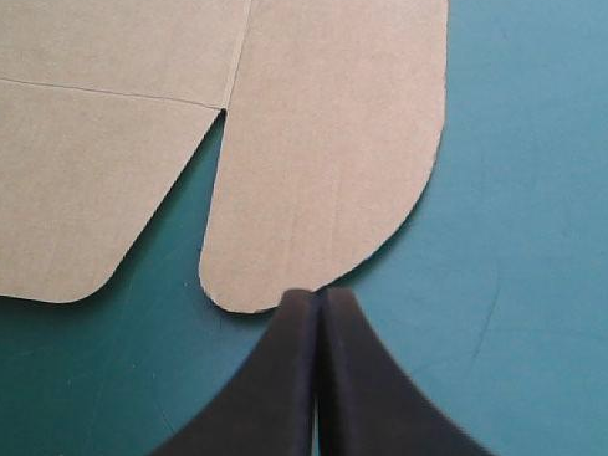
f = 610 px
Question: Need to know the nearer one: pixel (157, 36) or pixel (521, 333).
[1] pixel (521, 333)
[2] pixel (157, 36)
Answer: [1]

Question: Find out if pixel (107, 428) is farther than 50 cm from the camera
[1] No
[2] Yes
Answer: [1]

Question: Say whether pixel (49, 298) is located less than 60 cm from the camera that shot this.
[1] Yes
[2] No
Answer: [1]

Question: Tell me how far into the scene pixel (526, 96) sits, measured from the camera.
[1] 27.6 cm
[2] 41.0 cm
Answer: [1]

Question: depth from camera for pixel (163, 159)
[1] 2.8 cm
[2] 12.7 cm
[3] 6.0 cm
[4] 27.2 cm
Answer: [4]

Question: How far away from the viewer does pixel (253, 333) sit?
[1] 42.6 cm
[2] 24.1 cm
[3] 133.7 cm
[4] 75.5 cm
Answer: [2]

